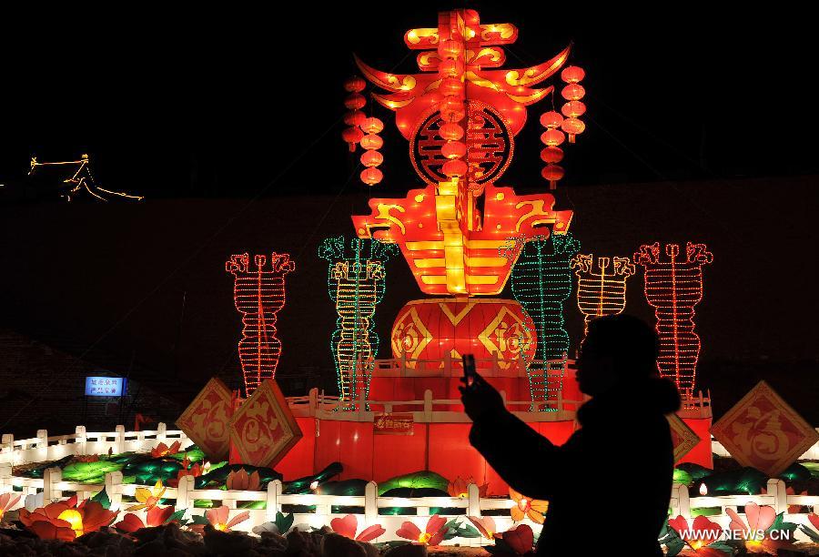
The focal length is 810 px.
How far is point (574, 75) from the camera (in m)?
10.641
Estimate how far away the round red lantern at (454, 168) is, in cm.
993.8
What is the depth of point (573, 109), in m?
10.648
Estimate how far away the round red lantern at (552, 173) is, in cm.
1075.8
